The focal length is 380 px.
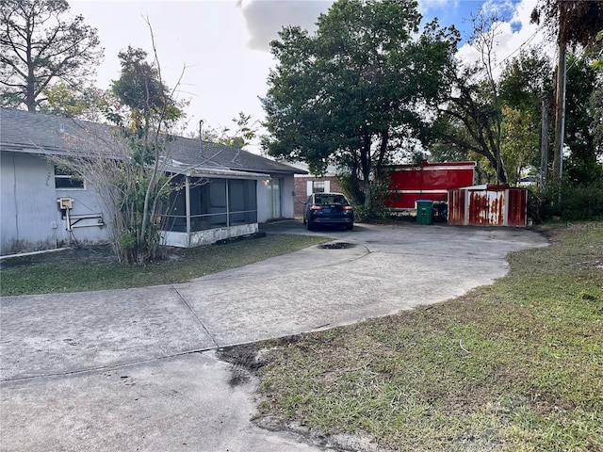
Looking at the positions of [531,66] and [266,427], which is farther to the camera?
[531,66]

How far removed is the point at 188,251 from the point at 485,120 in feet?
53.7

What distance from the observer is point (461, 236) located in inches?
485

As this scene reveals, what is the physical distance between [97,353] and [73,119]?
957 centimetres

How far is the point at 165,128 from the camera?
862 cm

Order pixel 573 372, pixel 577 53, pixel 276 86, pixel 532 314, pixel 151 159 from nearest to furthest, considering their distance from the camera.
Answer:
pixel 573 372 < pixel 532 314 < pixel 151 159 < pixel 577 53 < pixel 276 86

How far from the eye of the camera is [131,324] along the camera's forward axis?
4.69 metres

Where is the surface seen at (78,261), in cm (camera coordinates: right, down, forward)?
(-513, 81, 870)

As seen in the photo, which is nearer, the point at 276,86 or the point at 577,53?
the point at 577,53

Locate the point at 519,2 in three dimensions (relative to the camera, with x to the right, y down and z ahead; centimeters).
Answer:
(893, -916, 1549)

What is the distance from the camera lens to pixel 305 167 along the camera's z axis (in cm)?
2739

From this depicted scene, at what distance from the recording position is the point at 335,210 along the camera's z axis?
14.0 meters

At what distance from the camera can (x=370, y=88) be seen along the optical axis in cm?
1563

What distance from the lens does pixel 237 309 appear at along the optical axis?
521 cm

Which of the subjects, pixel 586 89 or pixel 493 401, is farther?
pixel 586 89

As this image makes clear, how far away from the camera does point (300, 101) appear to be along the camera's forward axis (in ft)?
53.7

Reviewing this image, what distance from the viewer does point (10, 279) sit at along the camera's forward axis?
7.01 m

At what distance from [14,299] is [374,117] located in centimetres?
1389

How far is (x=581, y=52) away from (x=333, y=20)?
915 centimetres

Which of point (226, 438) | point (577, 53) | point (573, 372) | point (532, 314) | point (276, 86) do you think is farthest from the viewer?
point (276, 86)

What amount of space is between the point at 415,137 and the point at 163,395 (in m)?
16.7

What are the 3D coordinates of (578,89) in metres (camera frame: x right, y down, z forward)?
(13.54, -6.65, 18.47)

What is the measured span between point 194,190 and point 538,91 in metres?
18.5
